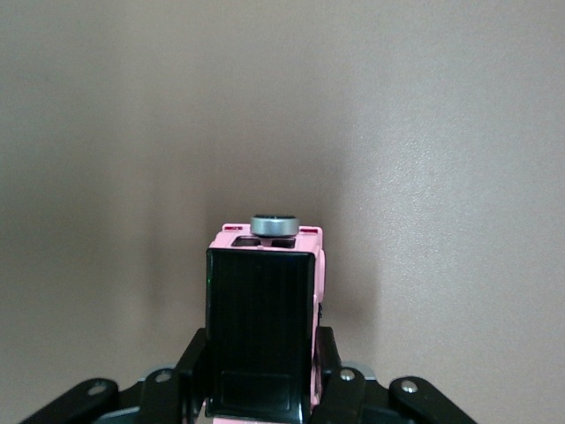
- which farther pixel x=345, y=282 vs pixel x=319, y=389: Pixel x=345, y=282
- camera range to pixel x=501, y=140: 157 mm
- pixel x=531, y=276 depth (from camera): 160 mm
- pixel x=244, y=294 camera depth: 133 mm
